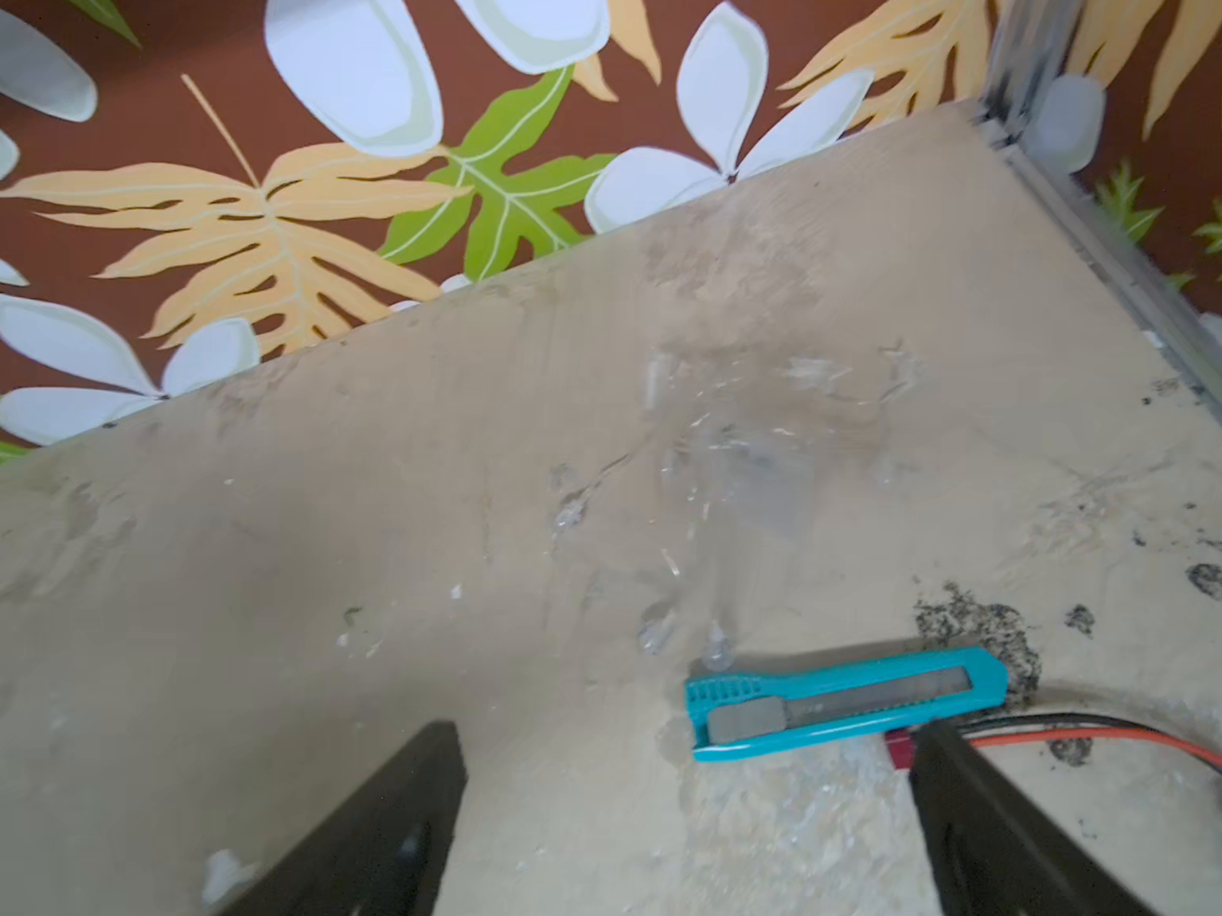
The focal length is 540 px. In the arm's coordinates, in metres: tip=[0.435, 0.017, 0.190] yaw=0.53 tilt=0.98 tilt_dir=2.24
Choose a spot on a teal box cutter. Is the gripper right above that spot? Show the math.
Teal box cutter: pixel (752, 714)
Going straight down, the gripper lands at: (763, 756)
Gap right in the image ≈ -0.004 m
Gap up in the image ≈ 0.015 m
Image right, in the arm's axes = (cos(yaw), sin(yaw)) = (cos(0.53), sin(0.53)) = (0.863, 0.506)
Image up, in the arm's axes = (-sin(yaw), cos(yaw)) = (-0.506, 0.863)
Move = gap right * image right + gap up * image up = -0.004 * (0.863, 0.506) + 0.015 * (-0.506, 0.863) = (-0.011, 0.011) m
Goal = tip + move = (0.435, 0.017) + (-0.011, 0.011) = (0.424, 0.028) m
Length of the move = sqrt((-0.011)^2 + 0.011^2) = 0.016 m
Lined up (within 0.02 m)? 0.016 < 0.02, so yes
